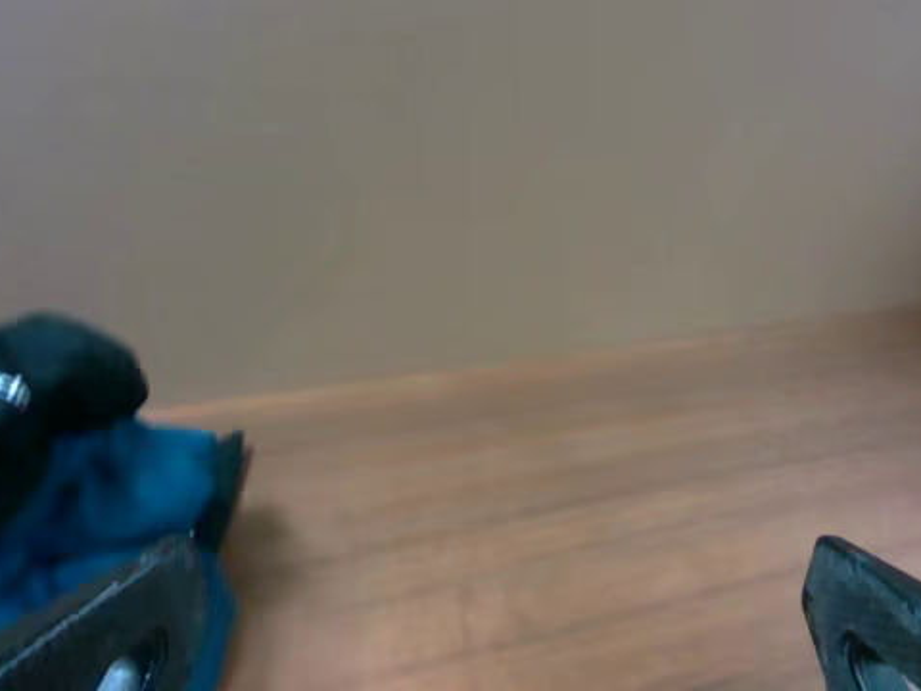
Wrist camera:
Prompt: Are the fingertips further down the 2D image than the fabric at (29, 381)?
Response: Yes.

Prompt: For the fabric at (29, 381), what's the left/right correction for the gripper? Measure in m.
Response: It's 0.219 metres to the left.

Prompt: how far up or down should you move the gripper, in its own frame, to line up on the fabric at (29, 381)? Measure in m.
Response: Shift 0.066 metres down.

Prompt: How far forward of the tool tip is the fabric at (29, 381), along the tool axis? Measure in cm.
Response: 17.5 centimetres along the approach axis.

